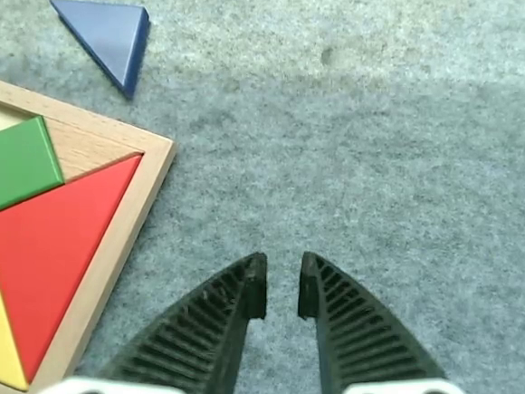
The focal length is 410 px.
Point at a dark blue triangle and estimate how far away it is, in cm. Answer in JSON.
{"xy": [109, 32], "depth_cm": 19.4}
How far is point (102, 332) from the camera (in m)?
0.162
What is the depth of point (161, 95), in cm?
19.5
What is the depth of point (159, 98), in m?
0.195
